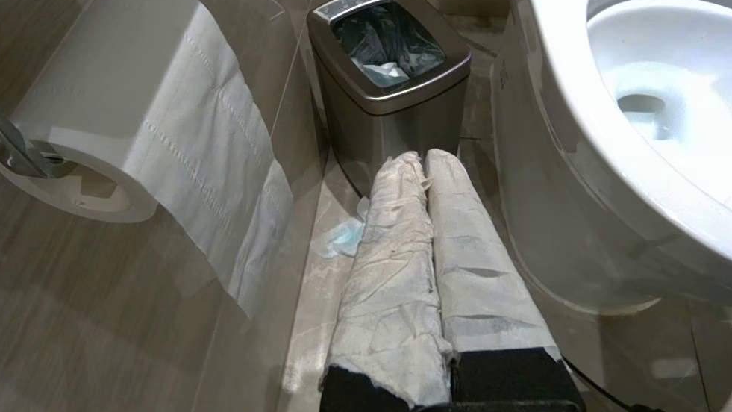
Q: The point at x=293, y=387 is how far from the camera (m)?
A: About 0.732 m.
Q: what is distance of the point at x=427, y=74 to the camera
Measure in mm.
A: About 633 mm.
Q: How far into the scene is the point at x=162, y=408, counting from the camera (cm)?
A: About 41.3 cm.
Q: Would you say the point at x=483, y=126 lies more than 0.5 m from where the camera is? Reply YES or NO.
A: YES.
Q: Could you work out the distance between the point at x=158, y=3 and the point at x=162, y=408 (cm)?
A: About 33.9 cm.
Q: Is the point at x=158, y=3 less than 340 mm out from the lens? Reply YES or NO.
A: YES.
